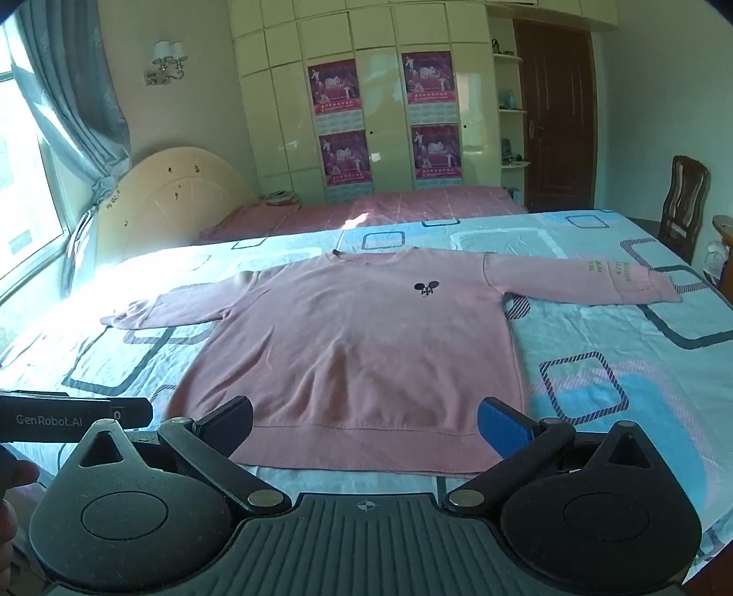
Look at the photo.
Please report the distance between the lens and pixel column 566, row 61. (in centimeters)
Roughly 215.4 centimeters.
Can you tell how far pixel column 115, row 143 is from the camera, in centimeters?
104.7 centimeters or so.
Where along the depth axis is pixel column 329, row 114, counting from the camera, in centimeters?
Pixel column 329, row 114 sits about 241.5 centimeters away.
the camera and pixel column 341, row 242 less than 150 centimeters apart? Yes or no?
Yes
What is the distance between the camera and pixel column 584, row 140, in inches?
Depth: 101.6 inches.
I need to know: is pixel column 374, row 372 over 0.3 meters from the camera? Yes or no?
Yes
